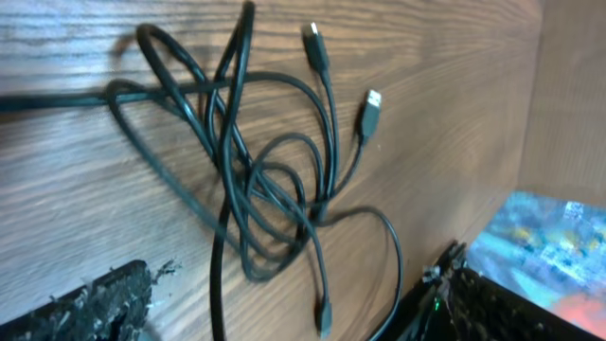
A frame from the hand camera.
**Question:** Report fingertip-to-plug at pixel column 316, row 52 range.
**Answer:** 15.9 centimetres

